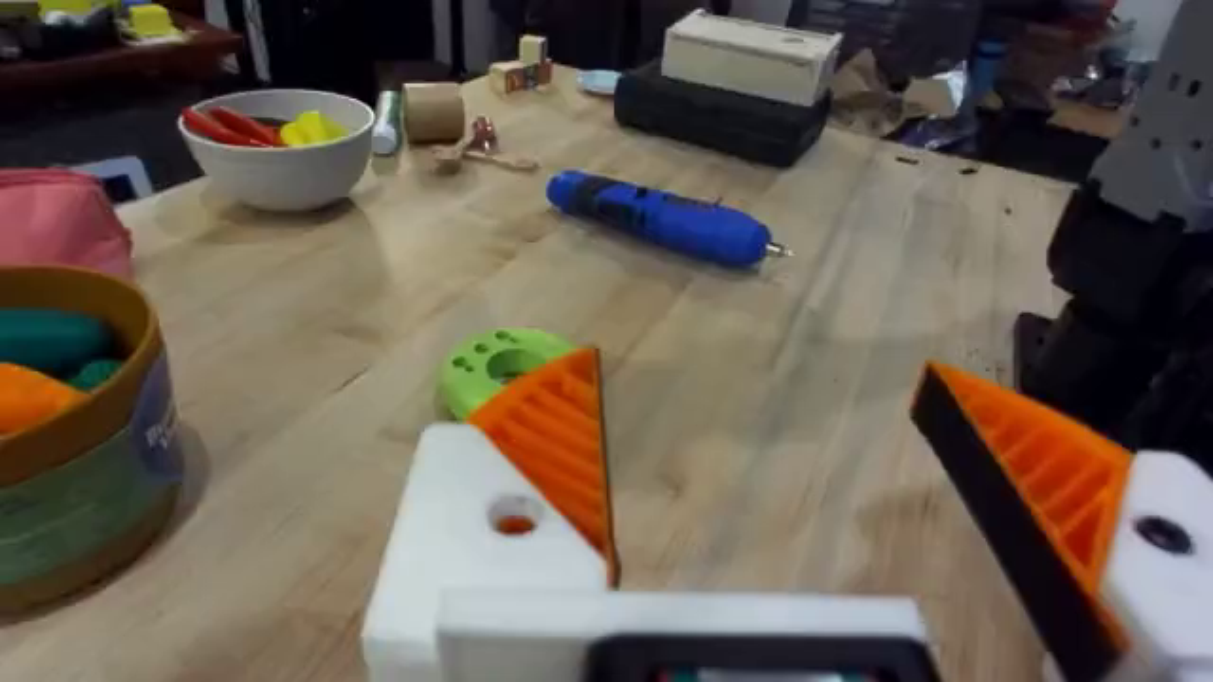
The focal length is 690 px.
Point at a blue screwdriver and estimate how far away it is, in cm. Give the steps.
Location: (664, 215)
Endpoints: (654, 245), (668, 192)
Size in the image = √((668 - 654)² + (245 - 192)²) = 55 px
Actual size ≈ 4.7 cm
Depth = focal length · actual size / size in the image = 690 · 4.7 / 55 = 59.0 cm
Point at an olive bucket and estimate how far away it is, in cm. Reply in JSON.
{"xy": [67, 465], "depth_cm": 26.1}
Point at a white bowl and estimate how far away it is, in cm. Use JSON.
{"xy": [285, 158], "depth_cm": 53.6}
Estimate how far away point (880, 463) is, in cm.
41.2
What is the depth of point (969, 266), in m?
0.632
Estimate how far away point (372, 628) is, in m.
0.113
